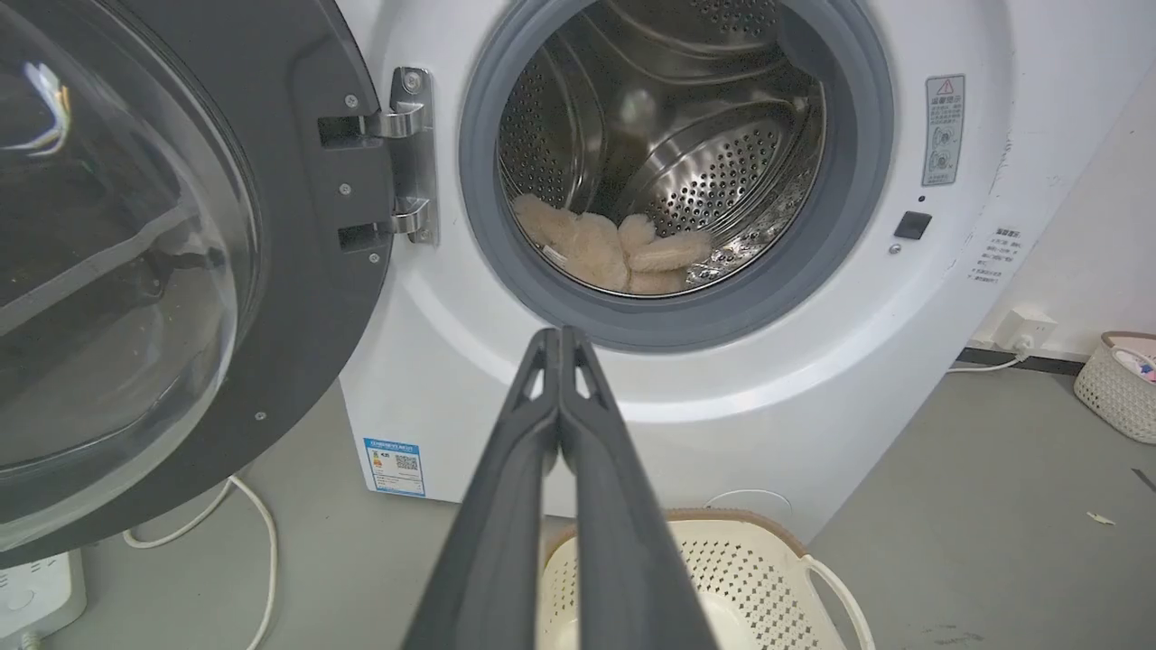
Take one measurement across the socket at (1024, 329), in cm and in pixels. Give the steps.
True size ~ 10.4 cm
Opposite edges: (1011, 350), (1037, 310)
Apparent size = sqrt((1037 - 1011)**2 + (350 - 310)**2) = 48 px
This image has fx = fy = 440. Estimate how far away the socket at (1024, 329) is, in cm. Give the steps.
Depth = focal length * true size / apparent size = 440 * 10.4 / 48 = 95.3 cm
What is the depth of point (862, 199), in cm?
34.3
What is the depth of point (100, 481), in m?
0.229
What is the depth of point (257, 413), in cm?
34.3
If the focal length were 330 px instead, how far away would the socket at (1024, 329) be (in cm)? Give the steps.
Depth = focal length * true size / apparent size = 330 * 10.4 / 48 = 71.5 cm
